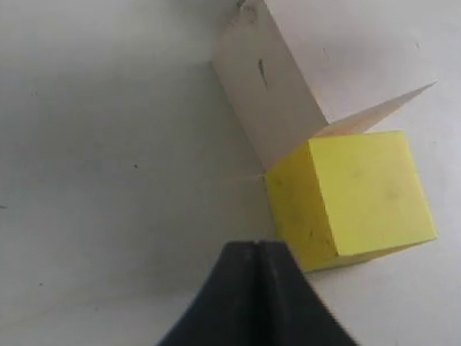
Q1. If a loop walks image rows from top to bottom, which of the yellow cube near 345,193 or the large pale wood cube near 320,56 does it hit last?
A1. the yellow cube

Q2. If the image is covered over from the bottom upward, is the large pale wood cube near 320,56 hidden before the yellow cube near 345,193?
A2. no

